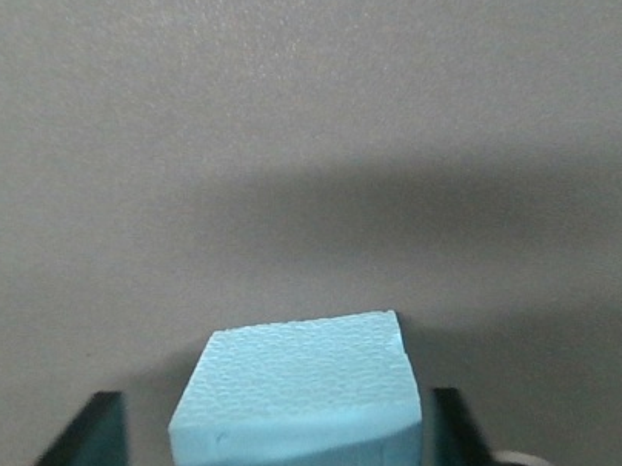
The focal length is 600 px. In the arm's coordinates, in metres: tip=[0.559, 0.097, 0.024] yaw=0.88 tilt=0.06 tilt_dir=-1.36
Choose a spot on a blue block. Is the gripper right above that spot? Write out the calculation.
Blue block: at (299, 436)
Where the gripper would land: (279, 435)
Gap right in the image ~ 0.008 m
Gap up in the image ~ 0.017 m
Image right, in the arm's axes = (cos(yaw), sin(yaw)) = (cos(0.88), sin(0.88)) = (0.637, 0.771)
Image up, in the arm's axes = (-sin(yaw), cos(yaw)) = (-0.771, 0.637)
Move = gap right * image right + gap up * image up = 0.008 * (0.637, 0.771) + 0.017 * (-0.771, 0.637) = (-0.008, 0.017) m
Target = tip + move = (0.559, 0.097) + (-0.008, 0.017) = (0.551, 0.114) m
Distance to move = sqrt((-0.008)**2 + 0.017**2) = 0.019 m
Lined up (within 0.02 m)? 0.019 < 0.02, so yes
